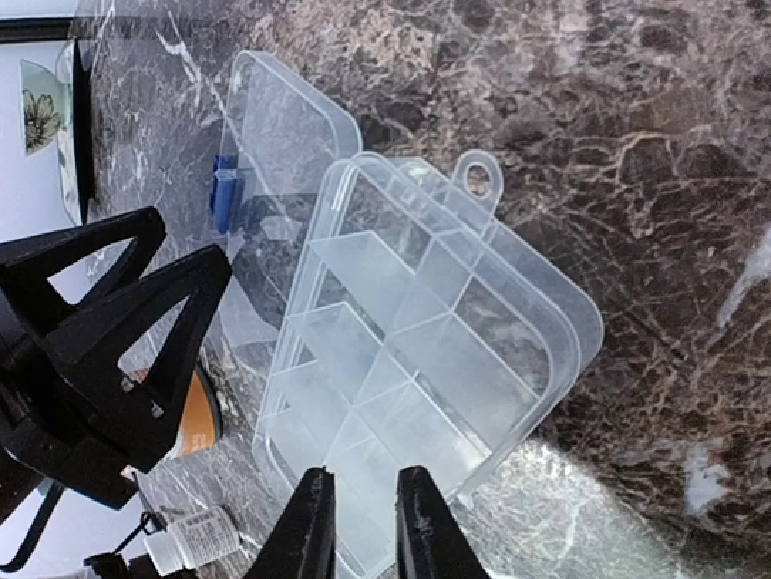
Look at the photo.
Operator: In a horizontally flipped copy of this photo, is the lid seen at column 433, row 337 to the right or left of the white bottle seen at column 202, row 538?
Robot: left
Operator: First claim: the white bottle seen at column 202, row 538 is nearer the camera than the lid. Second claim: the lid is nearer the camera than the white bottle seen at column 202, row 538. Which is true, the second claim or the first claim?
Robot: the second claim
Operator: Ranking the objects by how close they appear to the image's bottom edge, closest first, does the white bottle seen at column 202, row 538 rank above the lid?
Robot: yes
Operator: In a horizontally flipped copy of this image, which side of the lid would the white bottle seen at column 202, row 538 be on, left or right?
Robot: right
Operator: Turn the image a quarter turn counterclockwise. Which of the white bottle seen at column 202, row 538 or the lid would then be further right?
Robot: the white bottle
Operator: Would the white bottle seen at column 202, row 538 need a longer hook than the lid to pull it in to the camera?
Robot: yes
